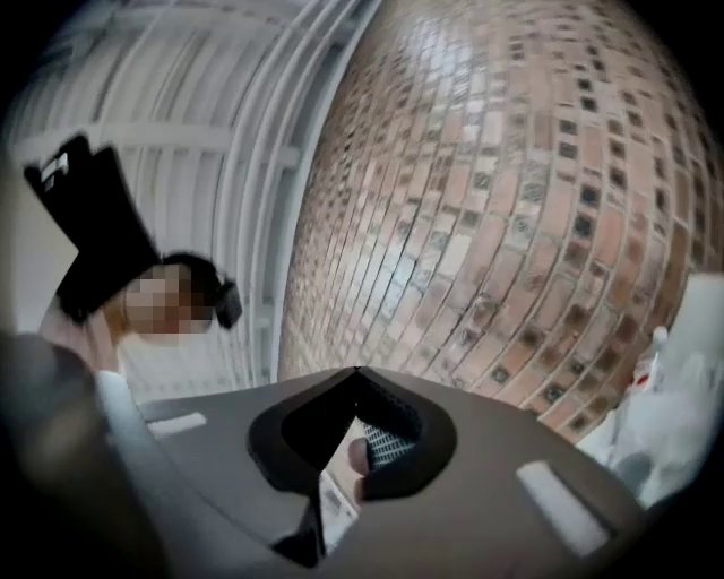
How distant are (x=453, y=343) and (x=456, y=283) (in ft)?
0.513

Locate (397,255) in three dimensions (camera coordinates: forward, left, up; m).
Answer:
(0.545, -0.113, 0.101)

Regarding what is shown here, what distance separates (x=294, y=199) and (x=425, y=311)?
1.252 m

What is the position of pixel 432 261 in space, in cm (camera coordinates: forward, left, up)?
(45.4, -19.4, 6.8)

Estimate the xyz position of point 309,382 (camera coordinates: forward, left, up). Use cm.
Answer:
(7.8, 2.7, -4.9)

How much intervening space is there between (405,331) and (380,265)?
24.4 centimetres

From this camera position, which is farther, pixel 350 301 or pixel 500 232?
pixel 350 301

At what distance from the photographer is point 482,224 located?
35.3cm

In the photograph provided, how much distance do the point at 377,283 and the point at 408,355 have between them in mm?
268

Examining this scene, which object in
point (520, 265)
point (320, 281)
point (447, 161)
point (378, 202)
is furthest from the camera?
point (320, 281)

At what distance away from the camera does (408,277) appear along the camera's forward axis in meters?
0.512

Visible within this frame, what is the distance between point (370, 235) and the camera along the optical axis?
0.643 m

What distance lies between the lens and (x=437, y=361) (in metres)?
0.432

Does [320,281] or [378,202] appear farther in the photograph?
[320,281]

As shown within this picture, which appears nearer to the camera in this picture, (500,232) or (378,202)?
(500,232)

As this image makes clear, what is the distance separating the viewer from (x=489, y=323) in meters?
0.341

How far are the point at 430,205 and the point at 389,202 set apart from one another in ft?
0.543

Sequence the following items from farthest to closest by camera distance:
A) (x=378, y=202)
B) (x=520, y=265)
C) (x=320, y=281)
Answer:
(x=320, y=281) → (x=378, y=202) → (x=520, y=265)

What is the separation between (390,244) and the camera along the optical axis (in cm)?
56.6

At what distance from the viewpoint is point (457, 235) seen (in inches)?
15.81

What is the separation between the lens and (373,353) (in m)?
0.611

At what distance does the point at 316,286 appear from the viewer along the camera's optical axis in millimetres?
959

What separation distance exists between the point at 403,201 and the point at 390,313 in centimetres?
37.7
